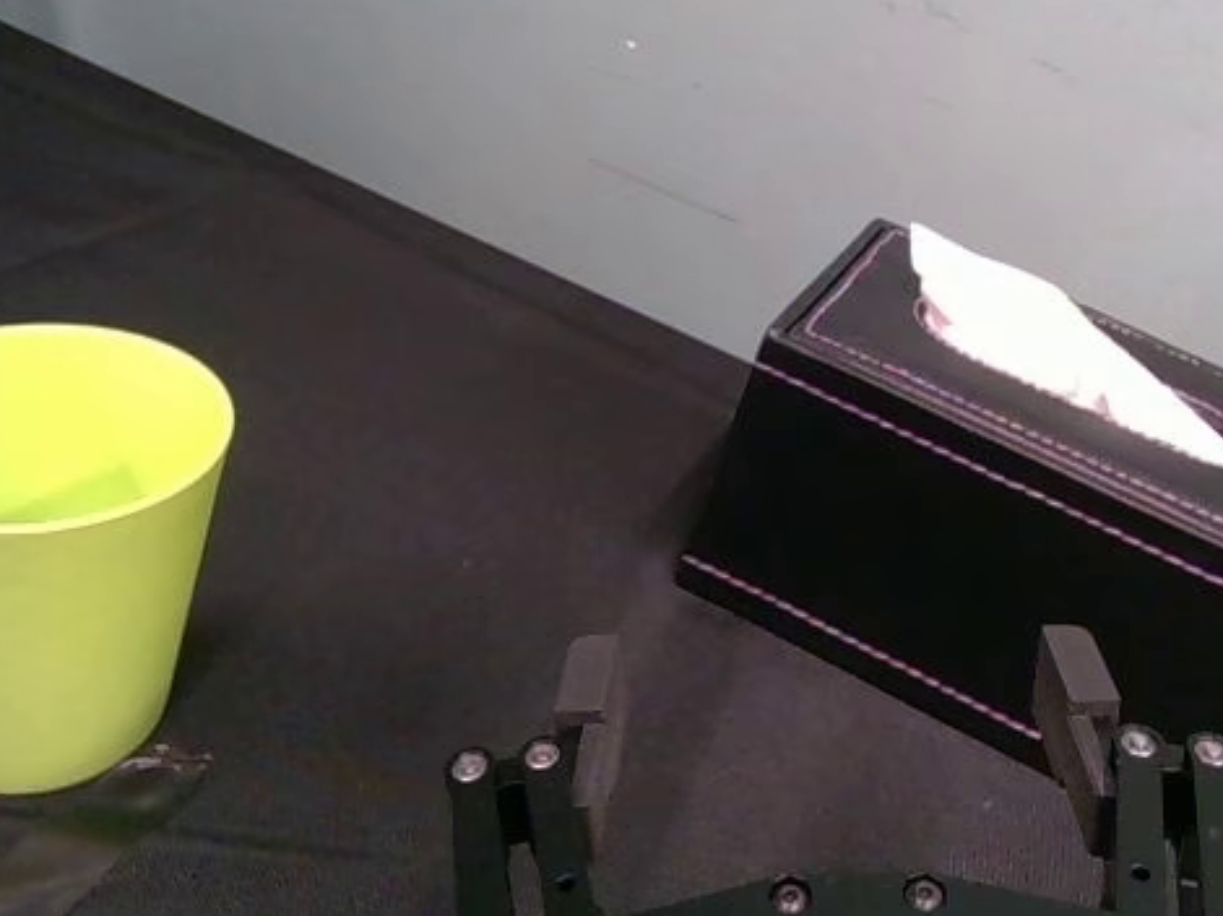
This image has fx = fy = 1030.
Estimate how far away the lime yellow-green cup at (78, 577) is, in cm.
21.5
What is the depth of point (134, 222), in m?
0.401
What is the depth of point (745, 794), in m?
0.265
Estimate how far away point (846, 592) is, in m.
0.303
